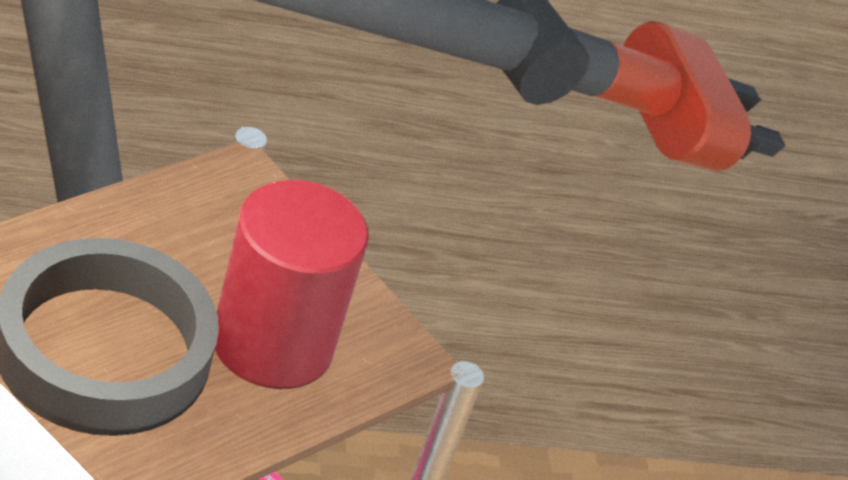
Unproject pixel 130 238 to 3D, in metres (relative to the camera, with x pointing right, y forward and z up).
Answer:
(-0.139, 0.904, 0.001)

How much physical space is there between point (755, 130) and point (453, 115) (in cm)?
152.2

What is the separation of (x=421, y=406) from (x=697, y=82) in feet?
3.902

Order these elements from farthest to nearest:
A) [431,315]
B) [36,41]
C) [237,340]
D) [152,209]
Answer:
[431,315] → [36,41] → [152,209] → [237,340]

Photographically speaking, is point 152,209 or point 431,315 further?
point 431,315

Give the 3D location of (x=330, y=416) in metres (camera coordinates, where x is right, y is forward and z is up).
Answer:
(-0.042, 0.855, -0.079)

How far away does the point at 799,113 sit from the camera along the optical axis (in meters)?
3.241

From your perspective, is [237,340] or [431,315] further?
[431,315]

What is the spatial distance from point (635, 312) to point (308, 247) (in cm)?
201.5

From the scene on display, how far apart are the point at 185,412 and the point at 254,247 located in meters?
0.085

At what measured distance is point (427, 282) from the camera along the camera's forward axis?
8.974ft

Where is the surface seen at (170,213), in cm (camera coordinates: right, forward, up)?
(-12.3, 92.2, 1.3)

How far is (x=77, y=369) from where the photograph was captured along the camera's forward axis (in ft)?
2.753

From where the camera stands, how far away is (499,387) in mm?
2622

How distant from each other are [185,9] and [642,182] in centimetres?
77.9

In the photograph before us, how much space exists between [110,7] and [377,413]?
88.16 inches

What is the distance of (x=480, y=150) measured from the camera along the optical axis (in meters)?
2.972

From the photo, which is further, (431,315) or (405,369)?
(431,315)

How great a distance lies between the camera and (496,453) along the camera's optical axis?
167.1 centimetres

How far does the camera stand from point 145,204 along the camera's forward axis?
3.025 feet

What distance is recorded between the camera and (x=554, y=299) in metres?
2.773

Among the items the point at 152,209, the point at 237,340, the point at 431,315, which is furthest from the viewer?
the point at 431,315

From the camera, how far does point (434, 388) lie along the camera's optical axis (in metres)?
0.882
